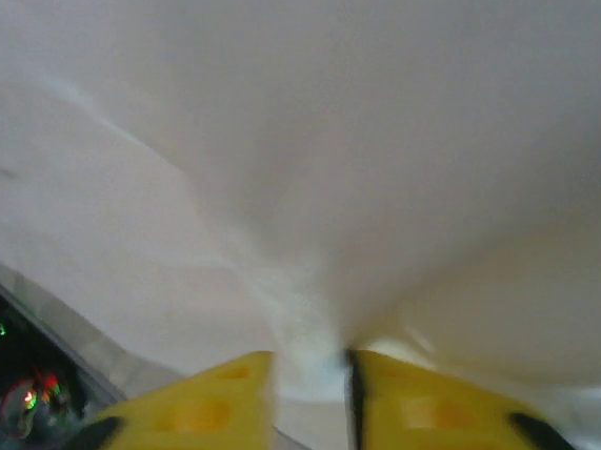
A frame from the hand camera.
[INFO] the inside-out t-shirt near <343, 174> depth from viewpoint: 10.0 cm
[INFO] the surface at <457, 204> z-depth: 8.5 cm
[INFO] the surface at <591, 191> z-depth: 6.9 cm
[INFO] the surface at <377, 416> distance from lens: 6.8 cm
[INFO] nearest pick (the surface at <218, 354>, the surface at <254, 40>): The surface at <254, 40>
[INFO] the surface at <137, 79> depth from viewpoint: 13.5 cm
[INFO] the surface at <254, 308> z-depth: 14.6 cm
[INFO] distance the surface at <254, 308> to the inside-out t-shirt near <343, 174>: 6.8 cm
